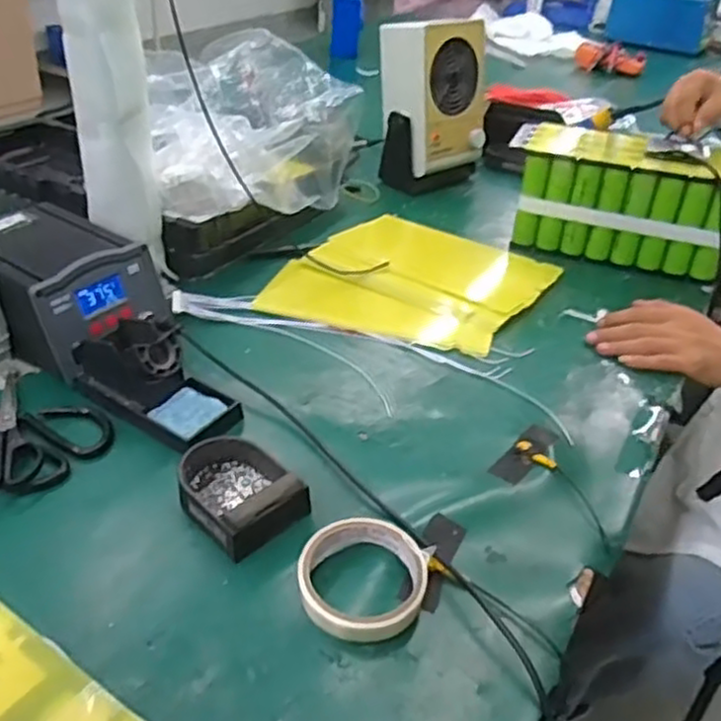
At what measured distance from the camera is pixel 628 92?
2000 mm

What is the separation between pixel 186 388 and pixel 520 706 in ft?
1.300

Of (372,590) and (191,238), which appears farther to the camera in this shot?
(191,238)

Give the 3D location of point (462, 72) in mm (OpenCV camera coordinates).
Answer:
(158, -444, 1118)

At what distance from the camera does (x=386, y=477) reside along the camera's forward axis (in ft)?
2.029

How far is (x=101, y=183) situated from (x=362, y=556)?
1.609ft

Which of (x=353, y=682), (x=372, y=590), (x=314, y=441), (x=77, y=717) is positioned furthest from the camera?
(x=314, y=441)

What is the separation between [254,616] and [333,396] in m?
0.241

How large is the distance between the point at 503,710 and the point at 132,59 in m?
0.668

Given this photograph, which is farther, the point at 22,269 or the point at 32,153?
the point at 32,153

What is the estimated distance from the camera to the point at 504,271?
0.957 meters

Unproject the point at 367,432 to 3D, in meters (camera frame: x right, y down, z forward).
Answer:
(0.007, 0.065, 0.662)

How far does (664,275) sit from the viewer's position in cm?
96.5

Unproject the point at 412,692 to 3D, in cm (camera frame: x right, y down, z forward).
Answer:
(3.3, 21.4, 46.7)

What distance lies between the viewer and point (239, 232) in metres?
0.903

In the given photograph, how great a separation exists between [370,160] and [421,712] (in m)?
1.014

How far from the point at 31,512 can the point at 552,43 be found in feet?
7.095

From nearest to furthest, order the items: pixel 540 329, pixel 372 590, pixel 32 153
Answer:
1. pixel 372 590
2. pixel 540 329
3. pixel 32 153

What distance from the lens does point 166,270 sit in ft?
2.820

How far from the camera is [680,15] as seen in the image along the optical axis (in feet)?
7.176

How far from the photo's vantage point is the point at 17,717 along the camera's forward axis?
307mm

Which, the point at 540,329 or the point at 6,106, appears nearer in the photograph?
the point at 540,329

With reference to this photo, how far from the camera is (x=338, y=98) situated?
813 millimetres
